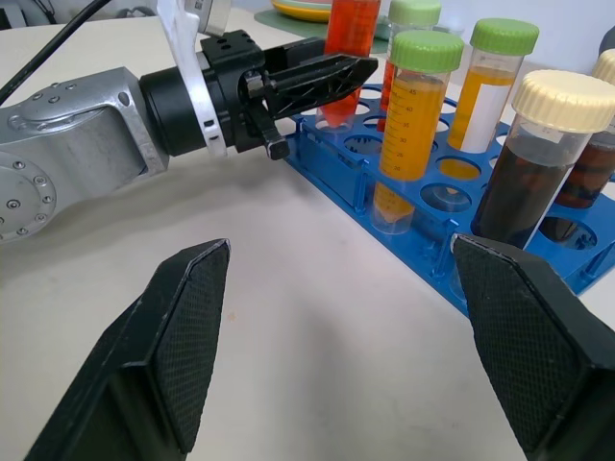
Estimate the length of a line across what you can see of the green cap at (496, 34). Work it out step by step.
Actual size ≈ 3.6 cm
Edges: (473, 32), (535, 40)
Size in pixels = √((535 − 473)² + (40 − 32)²) = 63 px
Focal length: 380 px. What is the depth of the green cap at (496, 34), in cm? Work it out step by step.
Depth = focal length × actual size / size in pixels = 380 × 3.6 / 63 = 21.7 cm
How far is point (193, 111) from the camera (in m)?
0.211
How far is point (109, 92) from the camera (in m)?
0.189
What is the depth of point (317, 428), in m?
0.153
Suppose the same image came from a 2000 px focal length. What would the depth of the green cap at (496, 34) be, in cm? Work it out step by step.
Depth = focal length × actual size / size in pixels = 2000 × 3.6 / 63 = 114.3 cm
